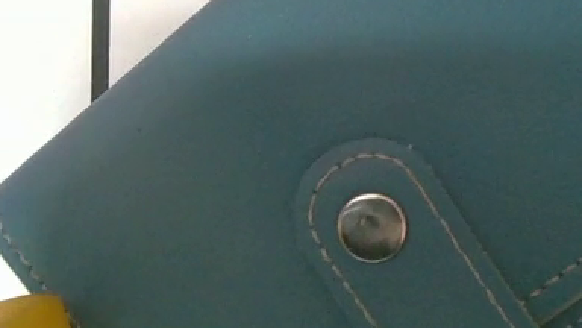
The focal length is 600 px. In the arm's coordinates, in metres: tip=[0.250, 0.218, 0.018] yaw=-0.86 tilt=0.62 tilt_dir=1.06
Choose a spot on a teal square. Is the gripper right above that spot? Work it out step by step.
Teal square: pixel (379, 141)
Where the gripper would land: (361, 323)
Gap right in the picture ≈ 0.006 m
Gap up in the picture ≈ 0.027 m
Picture right, in the arm's axes = (cos(yaw), sin(yaw)) = (cos(-0.86), sin(-0.86)) = (0.652, -0.758)
Picture up, in the arm's axes = (-sin(yaw), cos(yaw)) = (0.758, 0.652)
Move = gap right × picture right + gap up × picture up = 0.006 × (0.652, -0.758) + 0.027 × (0.758, 0.652) = (0.024, 0.013) m
Goal = tip + move = (0.250, 0.218) + (0.024, 0.013) = (0.274, 0.231) m
Length of the move = √(0.024² + 0.013²) = 0.027 m
Lined up (within 0.02 m)? 0.027 ≥ 0.02, so no
